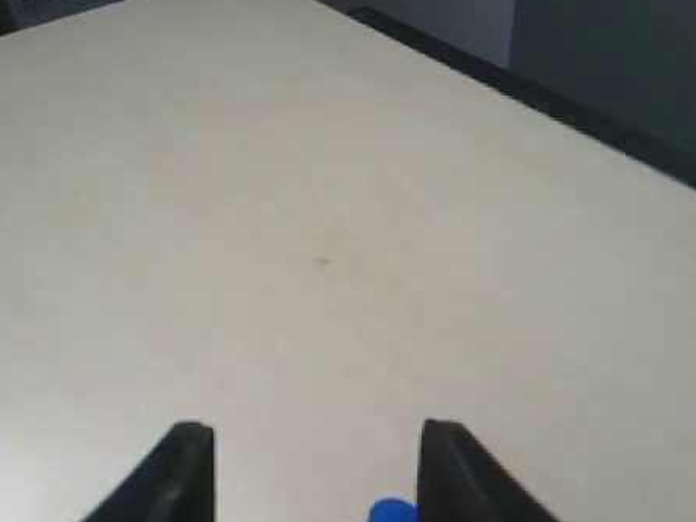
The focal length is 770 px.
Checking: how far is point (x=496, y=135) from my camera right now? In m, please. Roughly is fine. 0.49 m
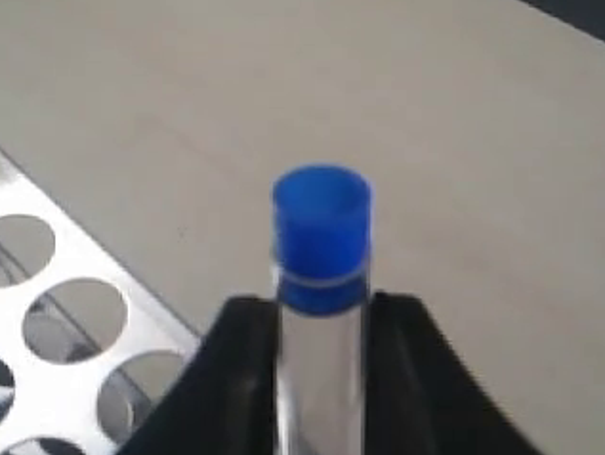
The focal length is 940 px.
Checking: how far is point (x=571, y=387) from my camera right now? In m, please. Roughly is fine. 0.30 m
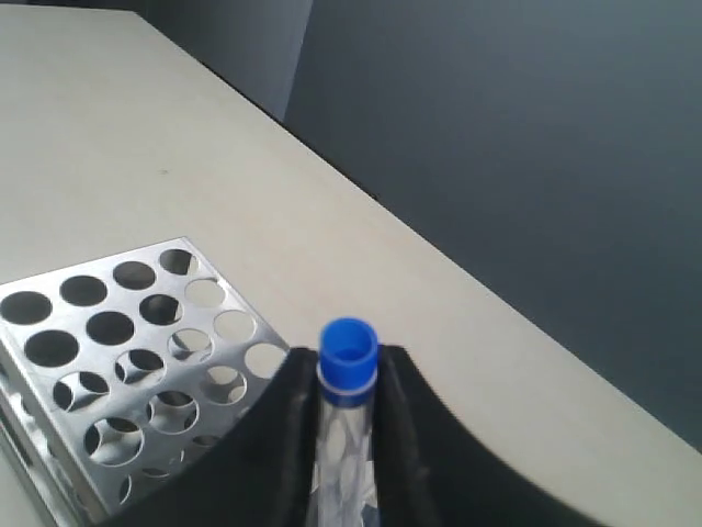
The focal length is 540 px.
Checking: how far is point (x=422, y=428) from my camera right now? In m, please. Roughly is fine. 0.08 m
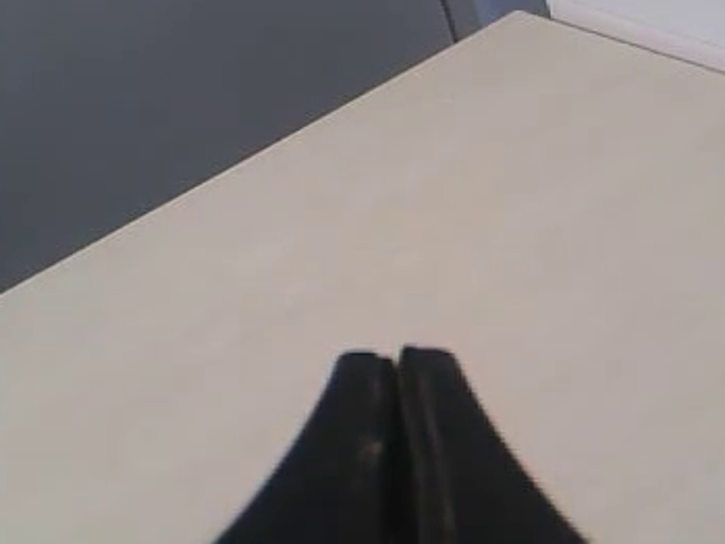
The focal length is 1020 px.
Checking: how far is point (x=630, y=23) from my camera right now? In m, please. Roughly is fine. 0.66 m
